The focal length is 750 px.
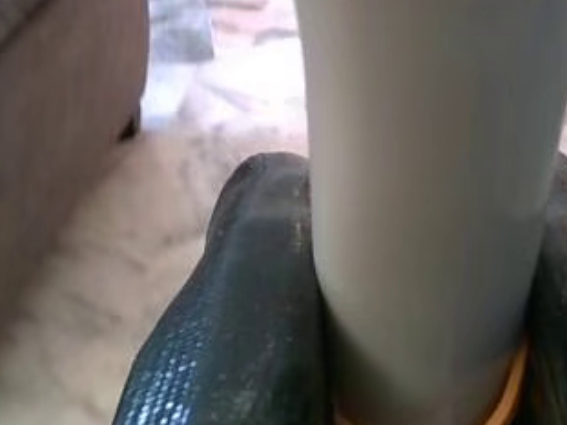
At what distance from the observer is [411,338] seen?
0.064 m

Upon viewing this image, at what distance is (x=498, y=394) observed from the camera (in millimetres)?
70

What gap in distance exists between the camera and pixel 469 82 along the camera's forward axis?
6.5 cm

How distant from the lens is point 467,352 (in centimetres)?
6.5

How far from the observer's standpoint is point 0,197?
1.033 m

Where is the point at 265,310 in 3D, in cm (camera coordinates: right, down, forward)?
(-0.1, 0.8, 6.4)

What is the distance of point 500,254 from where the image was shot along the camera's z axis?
59 mm

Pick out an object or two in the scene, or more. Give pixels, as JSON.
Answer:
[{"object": "broom handle", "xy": [438, 68]}]

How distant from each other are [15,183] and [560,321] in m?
1.078

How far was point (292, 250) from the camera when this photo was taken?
69 millimetres

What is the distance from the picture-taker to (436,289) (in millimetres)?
61

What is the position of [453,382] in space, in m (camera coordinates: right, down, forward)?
(0.015, 0.015, 0.066)
